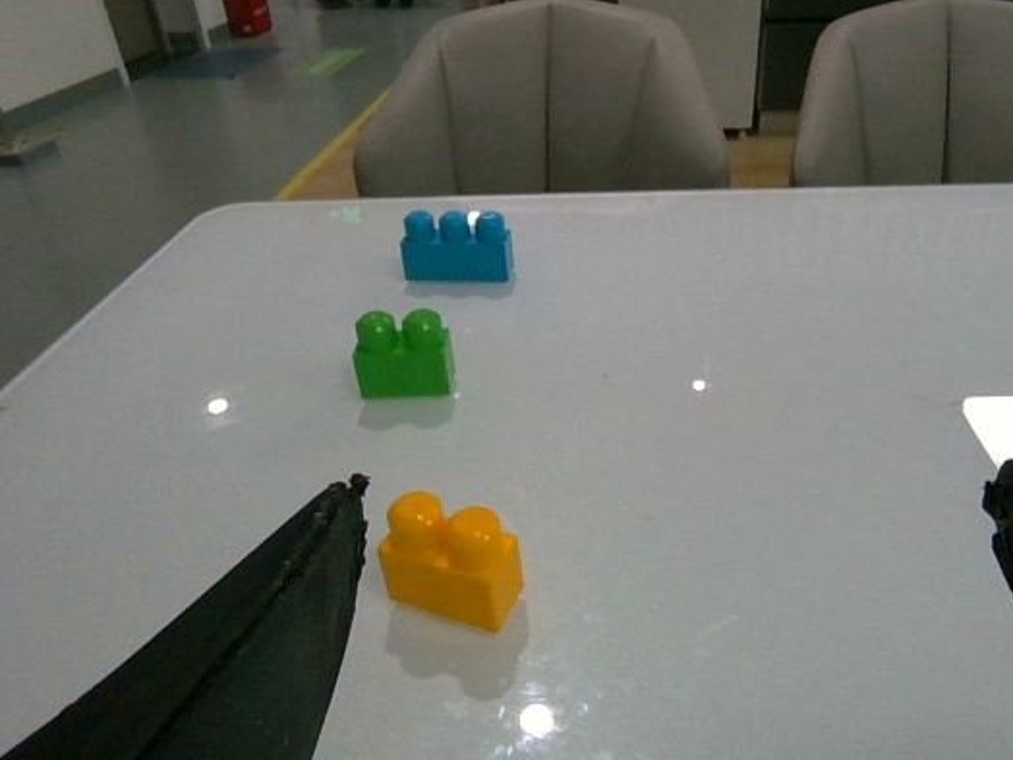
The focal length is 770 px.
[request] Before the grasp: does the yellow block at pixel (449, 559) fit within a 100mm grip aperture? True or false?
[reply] true
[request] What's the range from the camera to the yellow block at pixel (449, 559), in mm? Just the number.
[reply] 369
